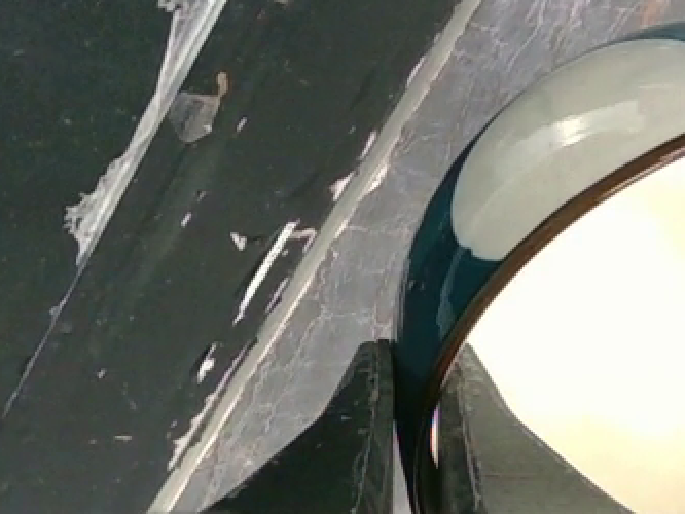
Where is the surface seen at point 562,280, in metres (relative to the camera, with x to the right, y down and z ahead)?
(0.040, 0.004, 0.159)

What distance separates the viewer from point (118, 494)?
0.246 m

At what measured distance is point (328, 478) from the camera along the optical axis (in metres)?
0.088

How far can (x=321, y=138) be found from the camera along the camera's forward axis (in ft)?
0.683

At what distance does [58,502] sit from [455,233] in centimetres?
15.7

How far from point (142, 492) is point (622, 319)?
148 mm

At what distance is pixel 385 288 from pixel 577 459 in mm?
98

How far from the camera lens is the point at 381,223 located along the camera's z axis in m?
0.238

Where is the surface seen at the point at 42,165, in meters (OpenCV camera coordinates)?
(-0.055, -0.017, 0.169)

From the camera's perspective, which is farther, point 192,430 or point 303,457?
point 192,430

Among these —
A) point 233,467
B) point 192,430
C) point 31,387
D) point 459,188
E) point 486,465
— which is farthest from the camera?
point 233,467

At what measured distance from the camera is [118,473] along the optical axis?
240 mm

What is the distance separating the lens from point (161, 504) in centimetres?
26.0

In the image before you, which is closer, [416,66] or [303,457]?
[303,457]

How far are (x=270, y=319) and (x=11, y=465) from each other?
0.070 metres

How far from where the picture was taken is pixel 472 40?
215mm

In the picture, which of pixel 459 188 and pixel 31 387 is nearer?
pixel 459 188

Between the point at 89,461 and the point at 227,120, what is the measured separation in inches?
3.88

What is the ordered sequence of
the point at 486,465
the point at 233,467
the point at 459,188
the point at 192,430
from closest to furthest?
the point at 486,465, the point at 459,188, the point at 192,430, the point at 233,467

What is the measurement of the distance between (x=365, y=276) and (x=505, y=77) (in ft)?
0.218

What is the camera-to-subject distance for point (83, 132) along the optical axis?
17.0cm

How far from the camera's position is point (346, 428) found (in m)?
0.102

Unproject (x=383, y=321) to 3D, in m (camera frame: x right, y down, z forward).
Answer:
(0.013, 0.019, 0.267)
